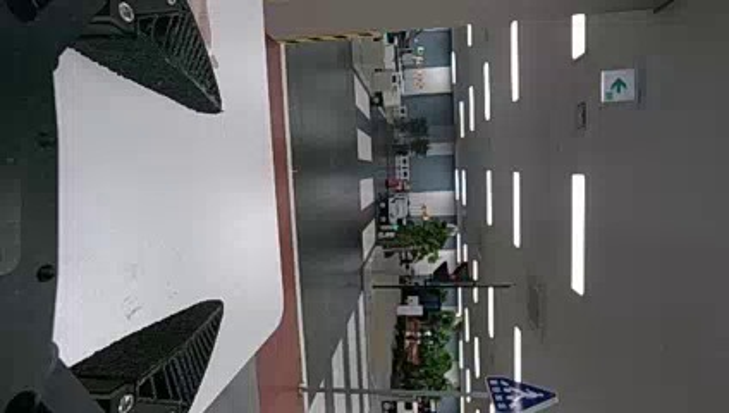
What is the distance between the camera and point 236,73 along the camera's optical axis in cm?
48.9

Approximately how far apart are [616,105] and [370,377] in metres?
5.863

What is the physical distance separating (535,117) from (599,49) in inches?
75.82

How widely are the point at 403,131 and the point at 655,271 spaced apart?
352.42 inches

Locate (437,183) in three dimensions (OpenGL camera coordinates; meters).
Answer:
(2.020, 0.649, -11.204)

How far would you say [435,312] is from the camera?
11612mm

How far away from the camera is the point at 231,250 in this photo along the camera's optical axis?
464 mm

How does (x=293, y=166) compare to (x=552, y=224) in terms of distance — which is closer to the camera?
(x=293, y=166)

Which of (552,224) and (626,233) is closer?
(626,233)

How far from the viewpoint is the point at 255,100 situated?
54.6 cm

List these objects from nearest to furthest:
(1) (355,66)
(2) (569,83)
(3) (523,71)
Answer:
(2) (569,83) → (3) (523,71) → (1) (355,66)

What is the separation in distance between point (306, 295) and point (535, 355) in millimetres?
3958

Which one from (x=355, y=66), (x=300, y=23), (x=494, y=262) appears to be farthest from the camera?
(x=494, y=262)

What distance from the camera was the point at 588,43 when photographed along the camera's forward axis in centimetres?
352.8

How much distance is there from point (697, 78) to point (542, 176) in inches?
113.29

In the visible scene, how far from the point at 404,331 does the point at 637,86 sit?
32.943 feet

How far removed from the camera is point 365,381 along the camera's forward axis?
20.701 ft

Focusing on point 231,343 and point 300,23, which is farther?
point 300,23

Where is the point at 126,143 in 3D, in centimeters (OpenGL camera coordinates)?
(-20.0, 5.0, -30.3)

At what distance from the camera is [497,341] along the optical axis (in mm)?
8199

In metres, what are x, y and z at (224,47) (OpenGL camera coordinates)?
(-0.181, 0.196, -0.462)

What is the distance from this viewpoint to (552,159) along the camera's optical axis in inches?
181.73

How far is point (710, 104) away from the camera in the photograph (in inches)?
83.37
